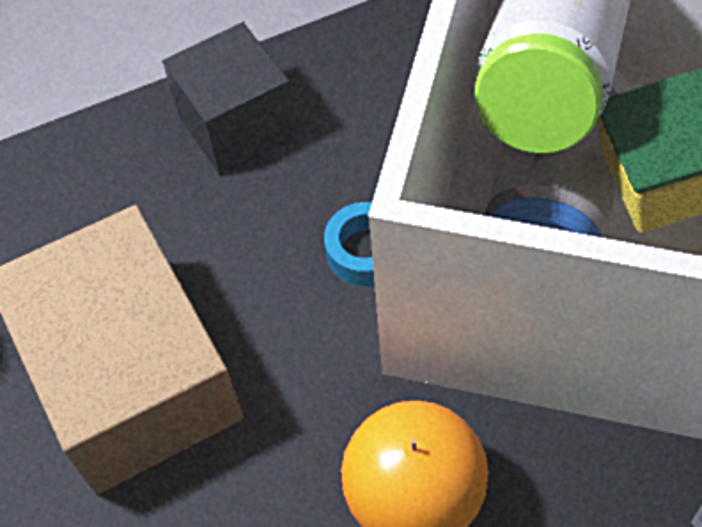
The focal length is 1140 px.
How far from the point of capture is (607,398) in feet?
2.065

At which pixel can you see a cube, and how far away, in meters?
(231, 98), 0.715 meters

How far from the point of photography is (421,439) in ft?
1.896

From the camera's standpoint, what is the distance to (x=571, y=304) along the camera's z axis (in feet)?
1.812

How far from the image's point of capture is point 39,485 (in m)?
0.654

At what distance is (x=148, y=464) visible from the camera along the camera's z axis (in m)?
0.650

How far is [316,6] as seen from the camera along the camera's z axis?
1684 mm

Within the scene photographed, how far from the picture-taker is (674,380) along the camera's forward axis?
592mm

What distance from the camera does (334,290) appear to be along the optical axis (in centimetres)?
70.8

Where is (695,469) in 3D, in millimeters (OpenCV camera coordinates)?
(195, 116, 634)

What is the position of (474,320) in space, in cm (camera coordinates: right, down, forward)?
(6.4, 2.9, 59.1)
